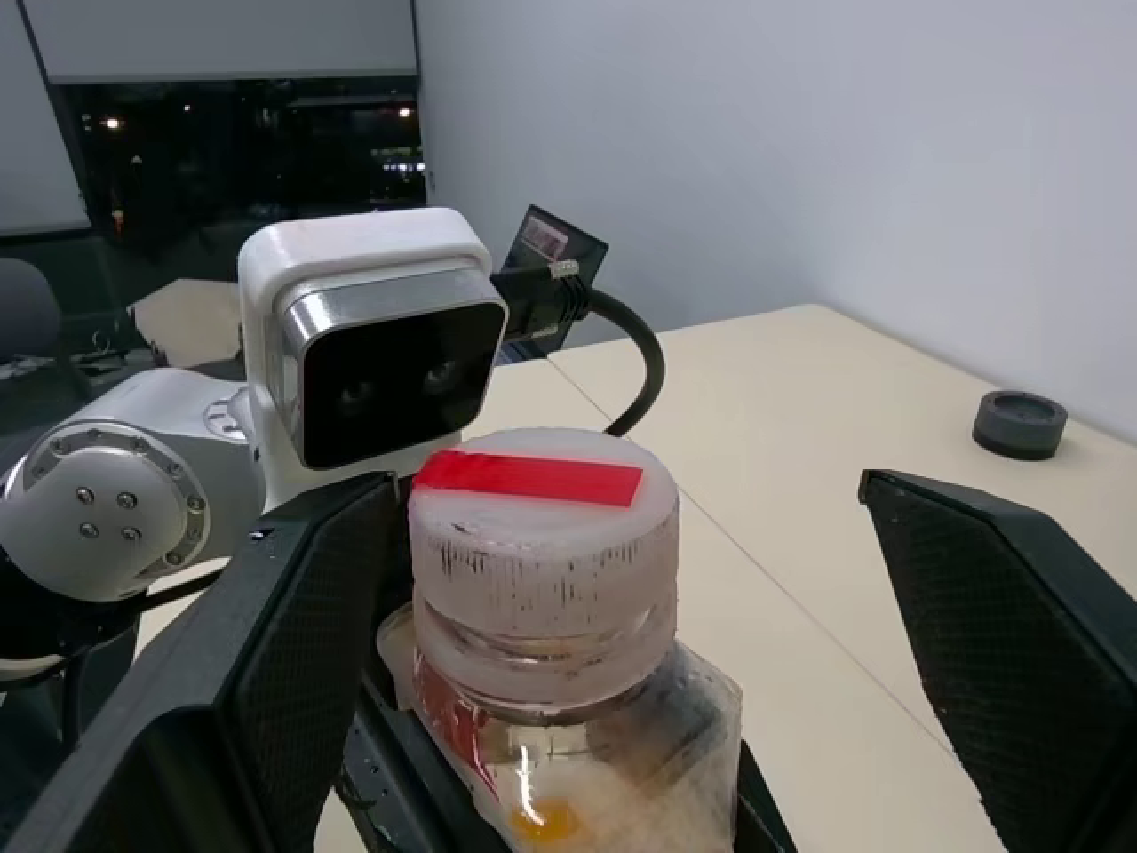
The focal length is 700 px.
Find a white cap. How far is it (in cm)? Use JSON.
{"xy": [510, 567], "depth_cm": 8.0}
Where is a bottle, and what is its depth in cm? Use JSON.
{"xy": [590, 733], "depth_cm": 8.8}
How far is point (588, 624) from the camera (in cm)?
8.1
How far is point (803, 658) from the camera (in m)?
0.381
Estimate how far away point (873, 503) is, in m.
0.100
